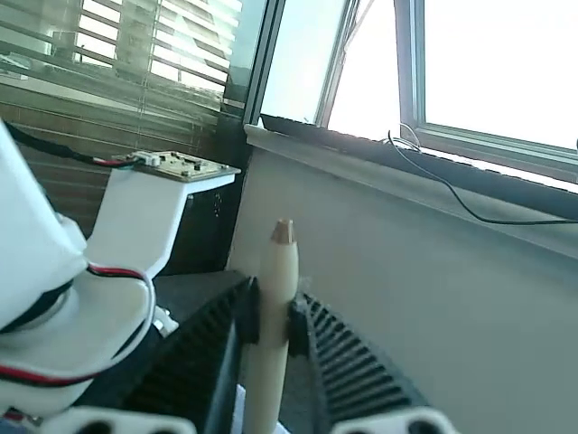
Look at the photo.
### Does the circuit board located at 176,166 sit beyond the 20 cm mark from the camera?
no

### Give me the range from the camera to the pen located at 275,262. Report lengths in centimeters. Number only.
11.9

### Depth reading at point 466,73, in centimeters? Number only.
81.9

